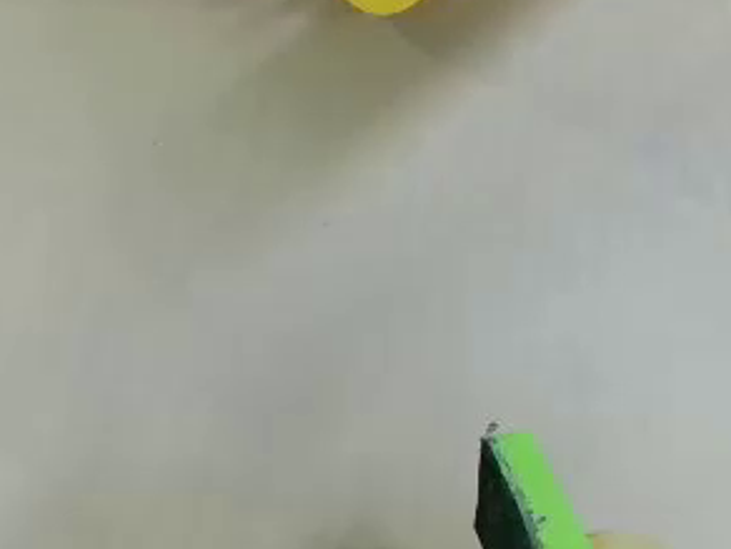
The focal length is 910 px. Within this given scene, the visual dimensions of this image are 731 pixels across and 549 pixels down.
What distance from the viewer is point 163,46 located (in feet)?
0.81

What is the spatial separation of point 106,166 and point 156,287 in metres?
0.04

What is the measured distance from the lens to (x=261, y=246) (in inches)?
9.65

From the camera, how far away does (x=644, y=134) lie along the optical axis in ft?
0.82

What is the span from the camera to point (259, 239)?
24.5 centimetres

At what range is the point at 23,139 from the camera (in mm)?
244

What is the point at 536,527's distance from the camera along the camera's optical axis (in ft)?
0.38

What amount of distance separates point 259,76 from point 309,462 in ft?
0.35

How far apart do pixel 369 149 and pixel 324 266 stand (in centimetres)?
3.4

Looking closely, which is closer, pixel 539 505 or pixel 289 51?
pixel 539 505

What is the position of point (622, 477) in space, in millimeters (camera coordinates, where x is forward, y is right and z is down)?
(246, 74, 57)

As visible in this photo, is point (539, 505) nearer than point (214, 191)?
Yes

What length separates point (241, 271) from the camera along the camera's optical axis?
0.24m

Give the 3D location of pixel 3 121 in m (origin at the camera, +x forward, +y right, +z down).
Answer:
(0.244, -0.104, -0.044)

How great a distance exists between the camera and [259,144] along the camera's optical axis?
0.25 metres

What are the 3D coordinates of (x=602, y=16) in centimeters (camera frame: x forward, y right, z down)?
(25.1, 7.1, -7.2)

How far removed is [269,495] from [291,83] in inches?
4.46

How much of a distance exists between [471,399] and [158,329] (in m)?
0.09

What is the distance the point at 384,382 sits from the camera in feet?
0.80

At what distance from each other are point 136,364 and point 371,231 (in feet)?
0.24
